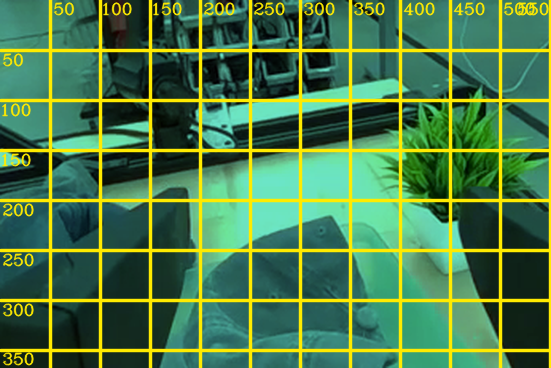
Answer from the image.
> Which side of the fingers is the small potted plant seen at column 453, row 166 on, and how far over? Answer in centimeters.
right 14.2
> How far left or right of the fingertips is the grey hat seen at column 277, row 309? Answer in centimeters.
left 0.6
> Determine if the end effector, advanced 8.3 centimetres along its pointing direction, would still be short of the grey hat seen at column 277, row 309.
Yes.
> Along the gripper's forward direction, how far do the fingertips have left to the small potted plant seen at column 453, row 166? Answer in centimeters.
29.5
